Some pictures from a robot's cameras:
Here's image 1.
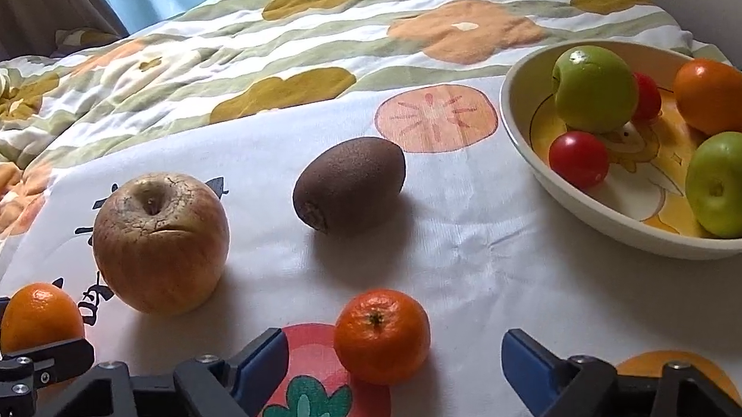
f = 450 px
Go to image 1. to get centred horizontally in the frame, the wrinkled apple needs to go right.
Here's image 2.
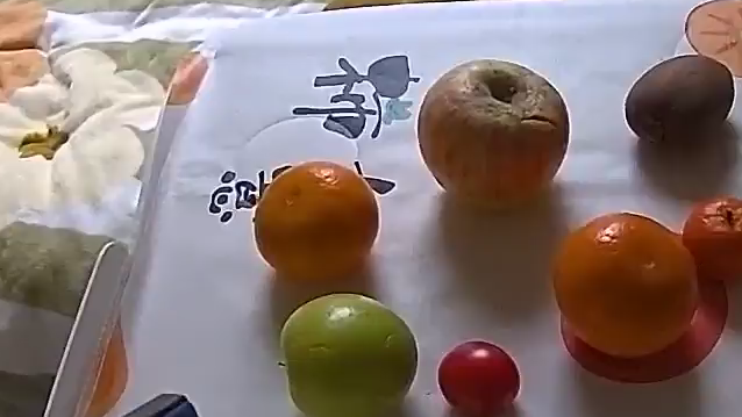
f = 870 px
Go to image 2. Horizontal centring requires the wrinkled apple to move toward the left.
